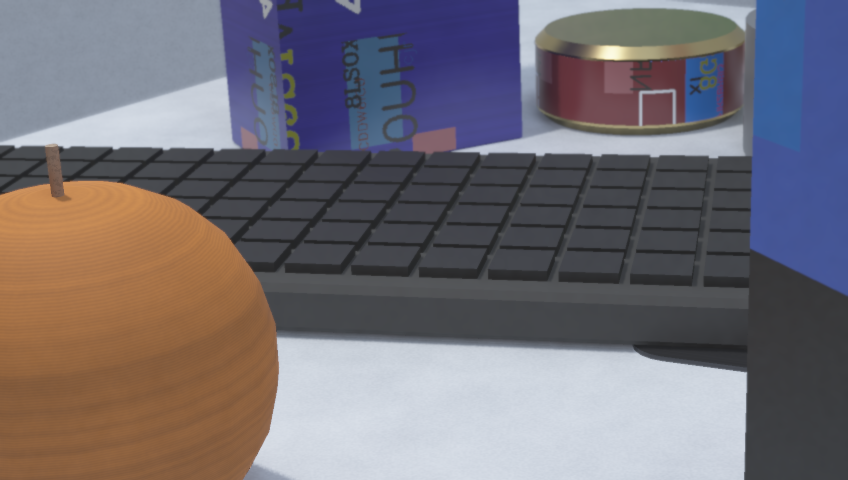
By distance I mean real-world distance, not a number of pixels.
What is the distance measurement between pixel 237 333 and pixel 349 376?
0.336ft

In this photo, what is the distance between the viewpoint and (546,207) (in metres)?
0.46

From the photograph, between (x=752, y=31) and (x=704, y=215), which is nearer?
(x=704, y=215)

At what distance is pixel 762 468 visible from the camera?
0.752ft

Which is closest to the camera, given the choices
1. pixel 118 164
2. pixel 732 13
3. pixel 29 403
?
pixel 29 403

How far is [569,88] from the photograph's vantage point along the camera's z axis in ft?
1.96

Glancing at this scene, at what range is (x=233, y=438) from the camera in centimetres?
29.4

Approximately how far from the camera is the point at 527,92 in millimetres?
669

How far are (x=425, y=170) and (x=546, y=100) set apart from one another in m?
0.13

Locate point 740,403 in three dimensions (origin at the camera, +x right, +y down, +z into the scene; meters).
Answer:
(0.076, 0.039, 0.369)

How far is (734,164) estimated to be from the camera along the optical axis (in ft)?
1.61

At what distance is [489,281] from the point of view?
16.18 inches

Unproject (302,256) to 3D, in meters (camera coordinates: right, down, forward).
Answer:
(-0.034, 0.005, 0.428)

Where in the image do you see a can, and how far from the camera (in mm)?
(640, 71), 583 mm

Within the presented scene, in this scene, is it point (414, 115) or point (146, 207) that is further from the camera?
point (414, 115)

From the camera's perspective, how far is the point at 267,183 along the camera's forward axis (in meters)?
0.49

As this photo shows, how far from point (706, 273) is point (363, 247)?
0.328 feet

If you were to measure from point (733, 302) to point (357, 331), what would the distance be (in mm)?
101
